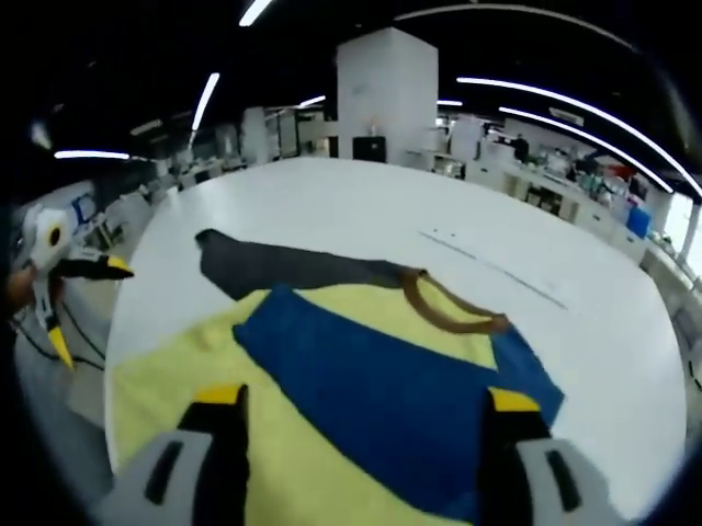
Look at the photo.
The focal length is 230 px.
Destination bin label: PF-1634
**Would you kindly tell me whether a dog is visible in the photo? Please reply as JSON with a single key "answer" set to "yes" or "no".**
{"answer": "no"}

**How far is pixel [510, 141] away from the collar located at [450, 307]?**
653.2 cm

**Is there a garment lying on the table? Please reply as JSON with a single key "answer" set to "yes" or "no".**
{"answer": "yes"}

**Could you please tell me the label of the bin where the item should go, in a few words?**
PF-1634

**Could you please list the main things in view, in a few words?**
Shirt, white table, grippers, pillar, ceiling lights

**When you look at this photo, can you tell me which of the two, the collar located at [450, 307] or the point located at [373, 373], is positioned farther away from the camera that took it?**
the collar

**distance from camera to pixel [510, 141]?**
416.9 cm

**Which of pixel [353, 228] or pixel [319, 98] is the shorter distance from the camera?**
pixel [353, 228]

